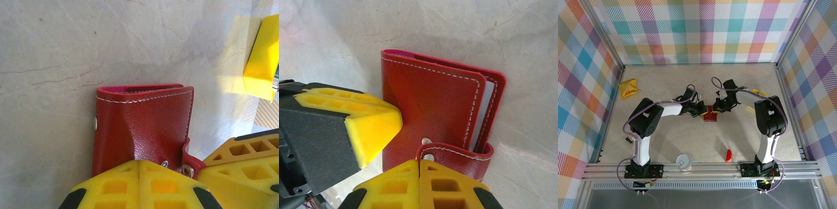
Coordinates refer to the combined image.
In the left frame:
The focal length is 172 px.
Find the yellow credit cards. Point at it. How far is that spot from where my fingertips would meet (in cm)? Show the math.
Where the fingertips would meet: pixel (138, 169), depth ≈ 9.3 cm
Yellow credit cards: pixel (261, 61), depth ≈ 25.7 cm
Forward = object depth - fingertip depth = 25.7 - 9.3 = 16.4 cm
Right of the fingertips ≈ 18.8 cm
Down from the fingertips ≈ -10.2 cm
Total distance = sqrt(forward^2 + right^2 + down^2) = sqrt(16.4^2 + 18.8^2 + (-10.2)^2) = 27.0 cm
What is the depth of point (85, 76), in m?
0.074
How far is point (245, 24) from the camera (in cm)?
22.4
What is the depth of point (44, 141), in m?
0.067
